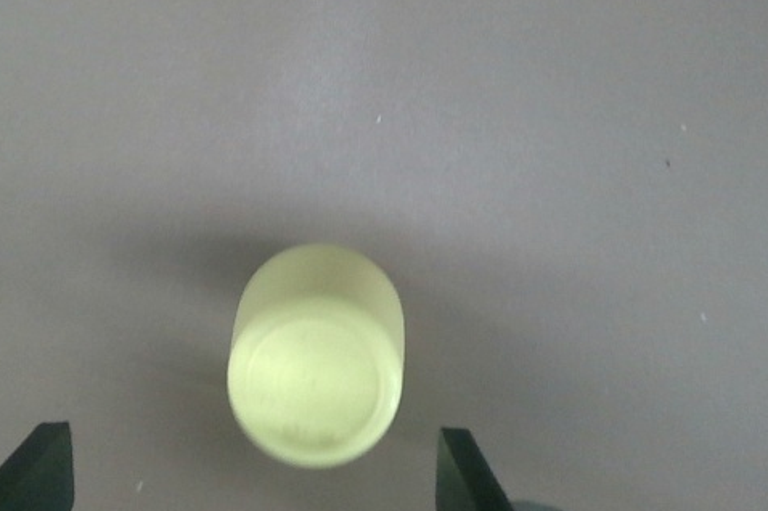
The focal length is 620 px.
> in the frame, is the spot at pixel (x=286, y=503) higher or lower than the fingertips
lower
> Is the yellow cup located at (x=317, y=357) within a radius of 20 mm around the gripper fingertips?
no
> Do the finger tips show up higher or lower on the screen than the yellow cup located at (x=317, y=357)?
lower
